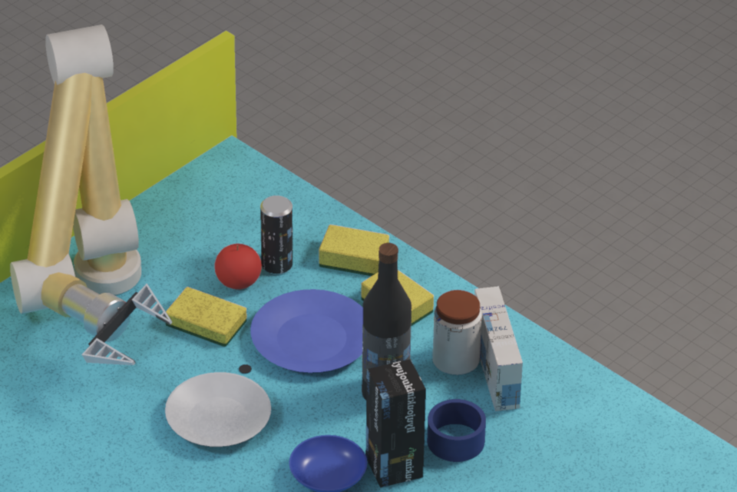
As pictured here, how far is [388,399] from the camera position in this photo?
14.217 ft

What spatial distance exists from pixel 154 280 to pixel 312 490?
0.57m

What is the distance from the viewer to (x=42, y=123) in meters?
6.42

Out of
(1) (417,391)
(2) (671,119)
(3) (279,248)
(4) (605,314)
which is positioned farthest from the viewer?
(2) (671,119)

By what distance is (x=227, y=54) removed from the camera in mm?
4977

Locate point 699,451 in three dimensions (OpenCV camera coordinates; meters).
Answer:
(0.518, 0.321, 4.521)

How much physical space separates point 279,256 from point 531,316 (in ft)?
4.18

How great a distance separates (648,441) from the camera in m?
4.54

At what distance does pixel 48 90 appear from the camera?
21.372 feet

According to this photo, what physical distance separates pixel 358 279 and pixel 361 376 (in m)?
0.27

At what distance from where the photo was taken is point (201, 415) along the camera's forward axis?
4563 millimetres

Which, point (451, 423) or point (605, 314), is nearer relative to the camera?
point (451, 423)

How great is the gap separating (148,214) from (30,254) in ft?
1.10

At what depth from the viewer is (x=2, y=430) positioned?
4.54 metres

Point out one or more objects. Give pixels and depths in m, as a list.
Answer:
- plate (309, 330): 4.714 m

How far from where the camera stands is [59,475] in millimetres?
4466

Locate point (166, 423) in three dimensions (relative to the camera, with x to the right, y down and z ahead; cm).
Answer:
(-31.7, 28.0, 455.4)

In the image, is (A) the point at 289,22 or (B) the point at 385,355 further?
(A) the point at 289,22
